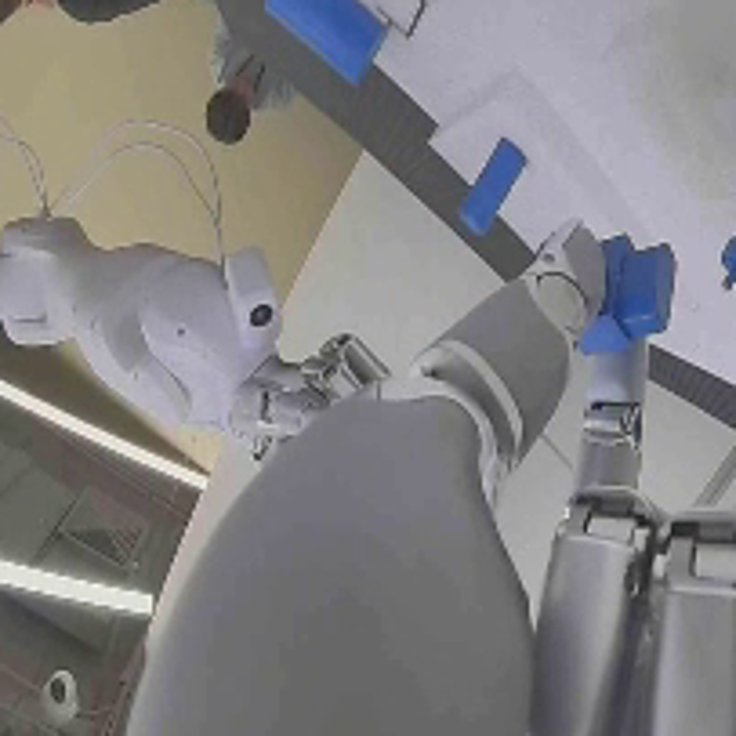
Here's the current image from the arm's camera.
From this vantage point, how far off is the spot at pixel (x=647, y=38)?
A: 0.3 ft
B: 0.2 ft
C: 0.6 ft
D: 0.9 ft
A
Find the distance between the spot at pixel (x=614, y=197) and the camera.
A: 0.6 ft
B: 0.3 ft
A
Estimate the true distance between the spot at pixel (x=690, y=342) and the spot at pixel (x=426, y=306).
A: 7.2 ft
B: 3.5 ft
B
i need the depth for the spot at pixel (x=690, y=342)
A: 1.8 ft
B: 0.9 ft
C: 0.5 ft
B
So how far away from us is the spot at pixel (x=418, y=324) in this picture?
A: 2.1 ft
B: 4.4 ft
B
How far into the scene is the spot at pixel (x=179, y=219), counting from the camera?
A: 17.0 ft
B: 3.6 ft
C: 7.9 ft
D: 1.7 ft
C
